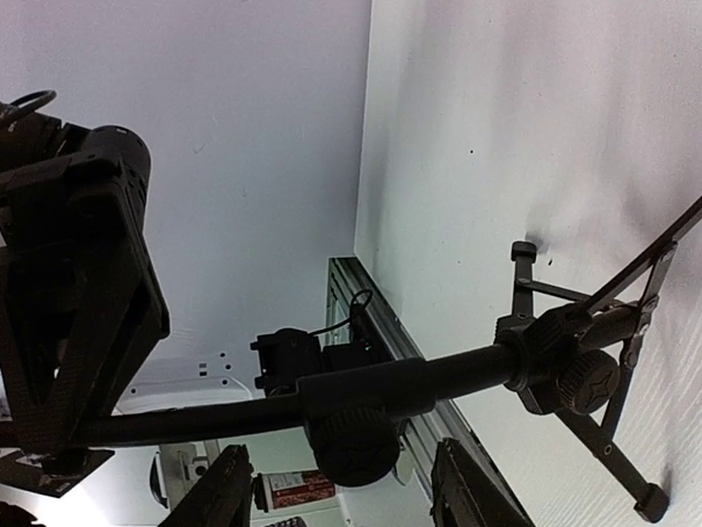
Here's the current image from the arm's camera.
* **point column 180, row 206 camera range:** 20.8 inches
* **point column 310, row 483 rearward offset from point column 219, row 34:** 11.9 inches
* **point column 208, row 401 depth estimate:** 16.4 inches
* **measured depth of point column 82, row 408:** 3.8 inches
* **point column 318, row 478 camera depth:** 29.7 inches
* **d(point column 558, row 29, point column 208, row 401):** 18.6 inches
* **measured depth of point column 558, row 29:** 7.3 inches
